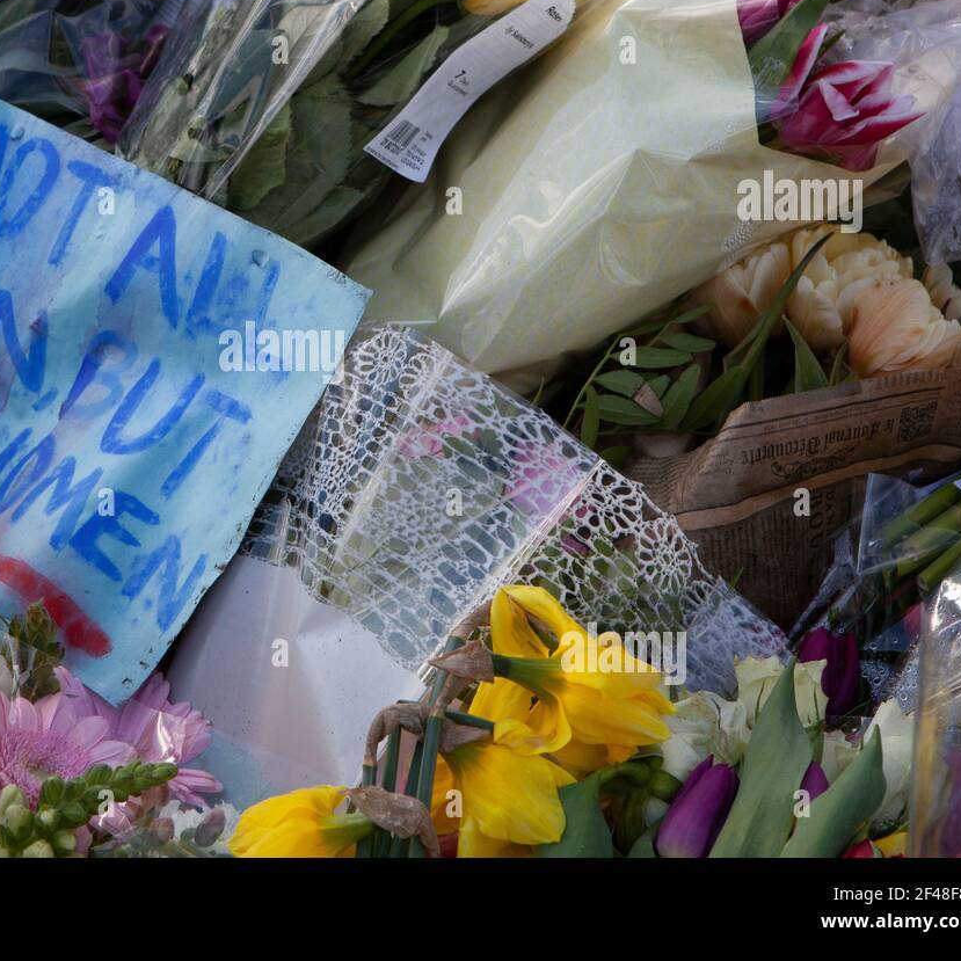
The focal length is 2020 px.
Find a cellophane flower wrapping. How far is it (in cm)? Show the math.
Position in the image: (427, 560)
Edges: (177, 646), (643, 493)
Span in pixels = √((643 - 177)² + (646 - 493)²) = 490 px
Actual span ≈ 16.2 cm
Depth = focal length × actual span / span in pixels = 2020 × 16.2 / 490 = 66.8 cm
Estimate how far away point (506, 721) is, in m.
0.53
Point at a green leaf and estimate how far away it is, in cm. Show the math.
Position in the image: (767, 779)
Edges: (748, 856), (793, 660)
Span in pixels = √((793 - 748)² + (856 - 660)²) = 201 px
Actual span ≈ 5.6 cm
Depth = focal length × actual span / span in pixels = 2020 × 5.6 / 201 = 56.3 cm
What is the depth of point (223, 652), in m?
0.68
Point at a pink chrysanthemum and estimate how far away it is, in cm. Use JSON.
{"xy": [21, 747], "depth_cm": 59.8}
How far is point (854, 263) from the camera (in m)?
0.70
